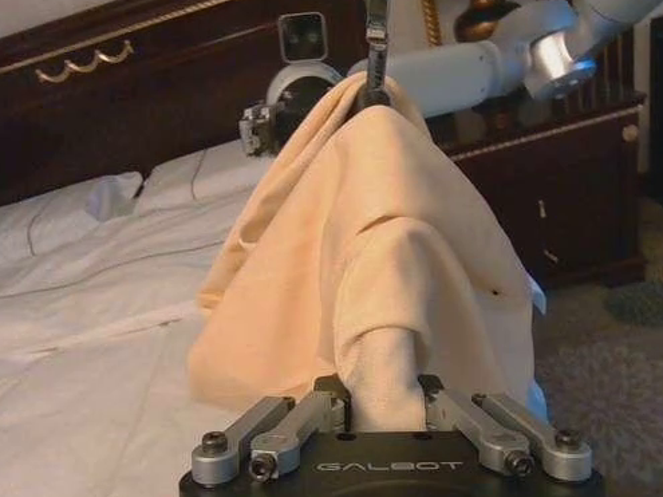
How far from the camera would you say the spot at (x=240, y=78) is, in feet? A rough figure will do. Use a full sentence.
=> The image puts the spot at (x=240, y=78) at a depth of 6 feet.
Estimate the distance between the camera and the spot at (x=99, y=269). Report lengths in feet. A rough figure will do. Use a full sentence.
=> In camera coordinates, the spot at (x=99, y=269) has a depth of 4 feet.
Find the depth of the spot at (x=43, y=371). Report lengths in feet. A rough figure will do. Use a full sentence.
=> From where the picture was taken, the spot at (x=43, y=371) is about 3 feet away.
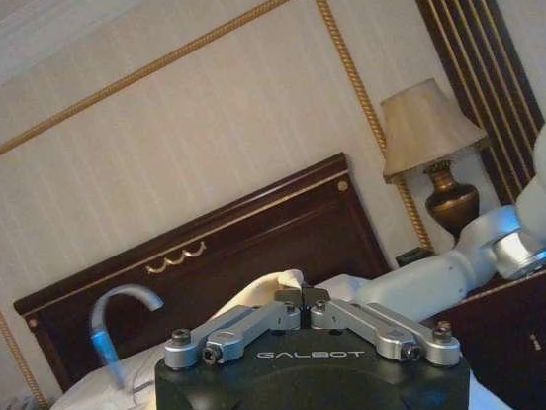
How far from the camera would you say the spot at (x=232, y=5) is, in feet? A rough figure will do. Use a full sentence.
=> The image puts the spot at (x=232, y=5) at a depth of 6 feet.
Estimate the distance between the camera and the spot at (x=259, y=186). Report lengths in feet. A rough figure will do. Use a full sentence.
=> In camera coordinates, the spot at (x=259, y=186) has a depth of 6 feet.
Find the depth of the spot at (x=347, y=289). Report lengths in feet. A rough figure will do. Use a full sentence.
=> From where the picture was taken, the spot at (x=347, y=289) is about 5 feet away.
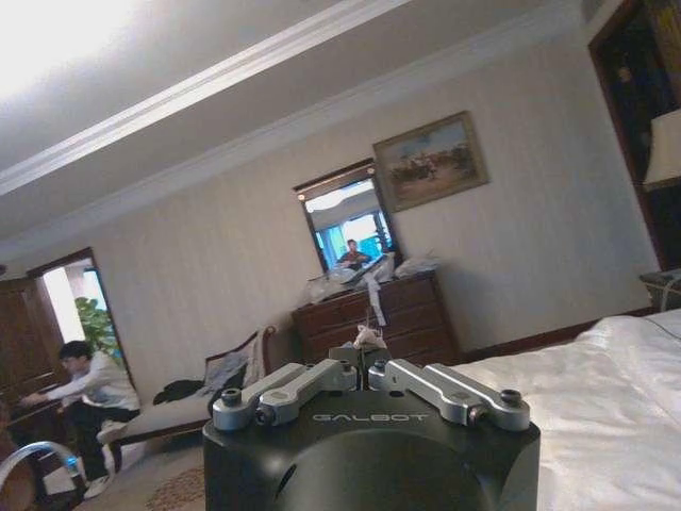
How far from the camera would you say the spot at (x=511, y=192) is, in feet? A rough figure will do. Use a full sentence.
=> The image puts the spot at (x=511, y=192) at a depth of 11 feet.
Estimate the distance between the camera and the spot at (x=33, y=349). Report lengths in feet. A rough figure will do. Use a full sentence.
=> In camera coordinates, the spot at (x=33, y=349) has a depth of 14 feet.
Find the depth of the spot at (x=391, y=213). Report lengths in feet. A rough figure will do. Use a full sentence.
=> From where the picture was taken, the spot at (x=391, y=213) is about 12 feet away.
